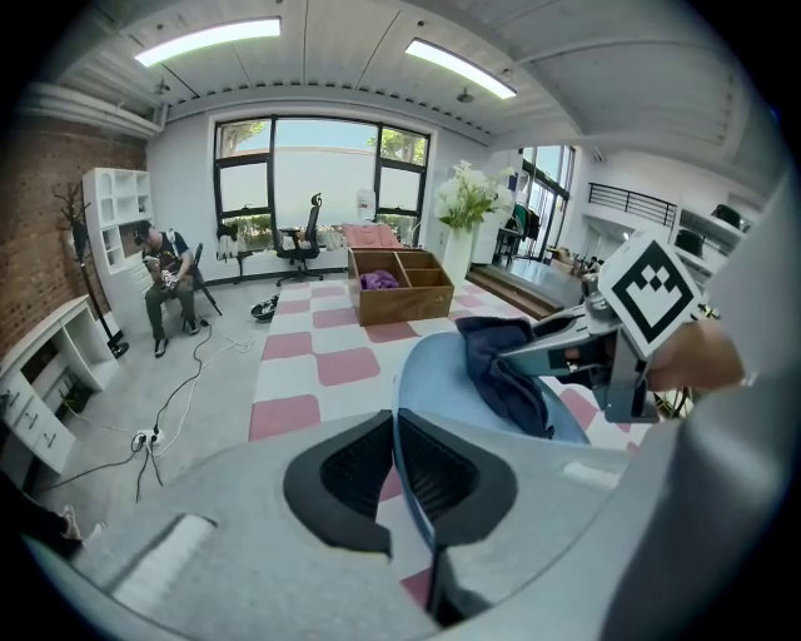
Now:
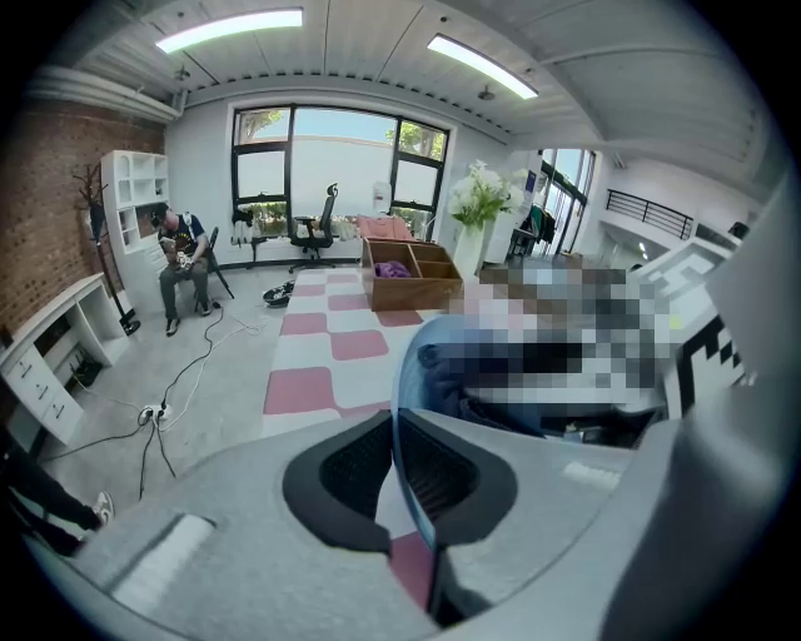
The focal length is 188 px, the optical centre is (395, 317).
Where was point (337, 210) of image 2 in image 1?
[322, 220]
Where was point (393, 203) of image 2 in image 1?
[378, 210]
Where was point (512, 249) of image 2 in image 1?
[498, 249]
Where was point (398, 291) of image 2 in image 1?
[387, 302]
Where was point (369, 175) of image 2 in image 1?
[353, 183]
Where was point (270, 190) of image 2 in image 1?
[254, 203]
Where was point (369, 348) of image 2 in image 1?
[359, 369]
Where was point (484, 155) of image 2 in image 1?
[467, 157]
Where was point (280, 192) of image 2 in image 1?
[264, 204]
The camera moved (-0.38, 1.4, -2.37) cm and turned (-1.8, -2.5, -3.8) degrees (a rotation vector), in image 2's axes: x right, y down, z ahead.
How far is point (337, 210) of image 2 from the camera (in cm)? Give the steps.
In image 1: (322, 220)
Lens distortion: too large to triangulate
Estimated depth: about 276.5 cm
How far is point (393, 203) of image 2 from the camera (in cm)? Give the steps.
In image 1: (378, 210)
Lens distortion: too large to triangulate
Estimated depth: about 299.4 cm
